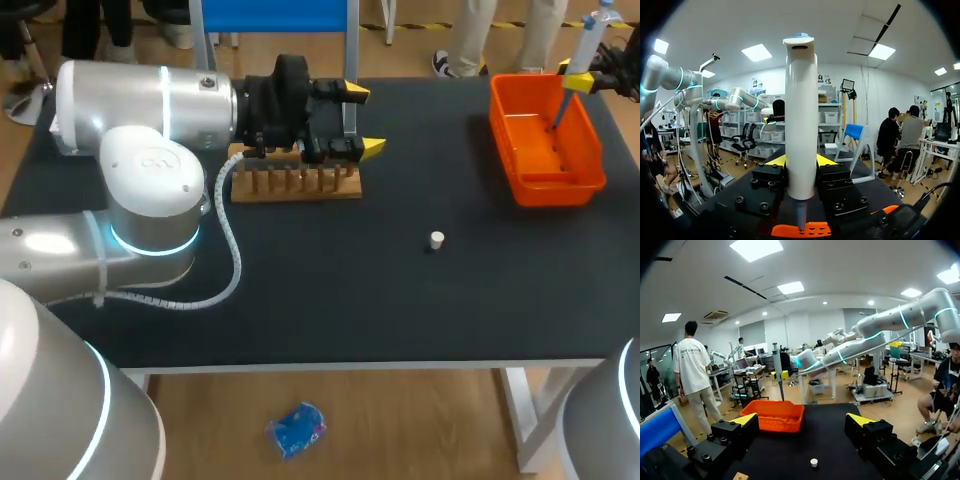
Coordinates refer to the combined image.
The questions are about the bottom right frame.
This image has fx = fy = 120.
What's the camera's distance to the orange bin near column 776, row 419, in m? Tell me briefly. 0.43 meters.
From the camera's point of view, is the small white stopper near column 813, row 461 more than 0.13 meters away? Yes.
Let me know the depth of the pipette near column 778, row 371. I need it in m. Tell me briefly. Roughly 0.44 meters from the viewpoint.
Can you estimate how far the pipette near column 778, row 371 is from the orange bin near column 776, row 419, in m? Tell me briefly. I get 0.19 meters.
